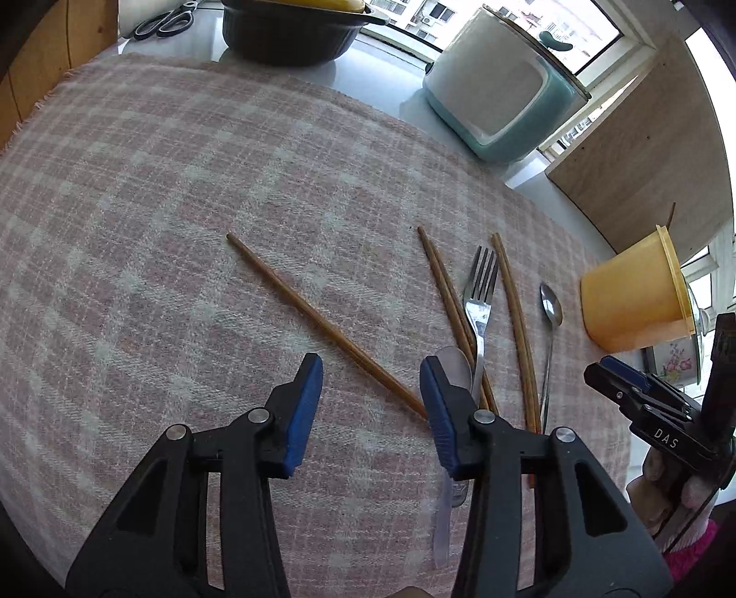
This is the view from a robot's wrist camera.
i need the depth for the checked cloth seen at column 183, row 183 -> 5.3 inches.
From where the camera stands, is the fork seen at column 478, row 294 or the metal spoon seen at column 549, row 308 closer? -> The fork.
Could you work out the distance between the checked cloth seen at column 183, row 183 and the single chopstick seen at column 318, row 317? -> 4.6 inches.
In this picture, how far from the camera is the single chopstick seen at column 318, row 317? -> 5.6 inches.
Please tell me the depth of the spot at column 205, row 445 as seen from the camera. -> 2.5 inches.
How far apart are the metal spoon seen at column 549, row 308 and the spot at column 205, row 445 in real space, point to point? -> 11.0 inches.
